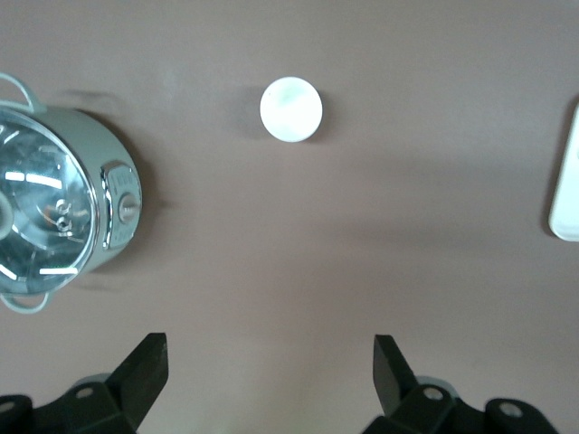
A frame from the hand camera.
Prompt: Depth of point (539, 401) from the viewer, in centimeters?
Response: 62

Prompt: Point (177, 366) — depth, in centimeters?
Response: 63

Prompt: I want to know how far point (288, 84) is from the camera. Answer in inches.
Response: 17

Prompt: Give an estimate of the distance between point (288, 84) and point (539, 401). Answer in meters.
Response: 0.69

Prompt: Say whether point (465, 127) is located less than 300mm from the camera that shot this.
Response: no

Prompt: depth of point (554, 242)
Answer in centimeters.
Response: 55

